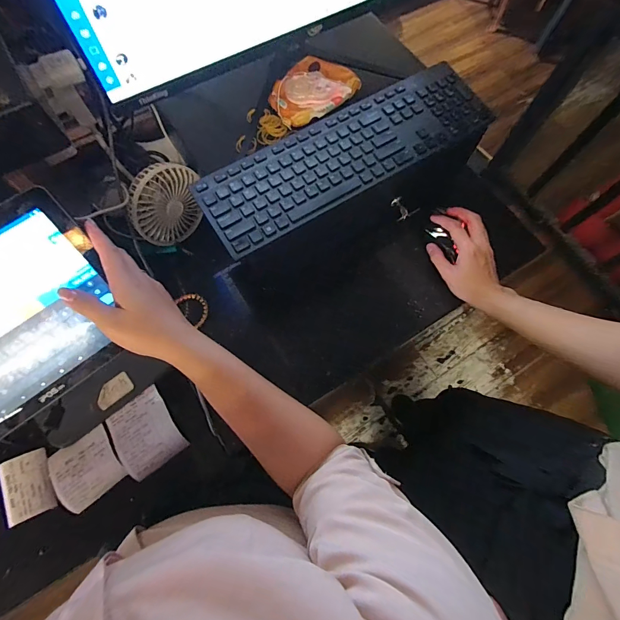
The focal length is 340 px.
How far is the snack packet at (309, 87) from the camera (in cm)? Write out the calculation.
Opposite edges: (281, 122), (353, 71)
Physical size ≈ 12.9 cm
Size in pixels = √((353 - 281)² + (122 - 71)²) = 88 px
Distance = focal length · physical size / size in pixels = 340 · 12.9 / 88 = 49.8 cm
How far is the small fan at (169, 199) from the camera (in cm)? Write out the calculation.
Opposite edges: (165, 161), (165, 247)
Physical size ≈ 13.0 cm
Size in pixels = 247 - 161 = 86 px
Distance = focal length · physical size / size in pixels = 340 · 13.0 / 86 = 51.4 cm
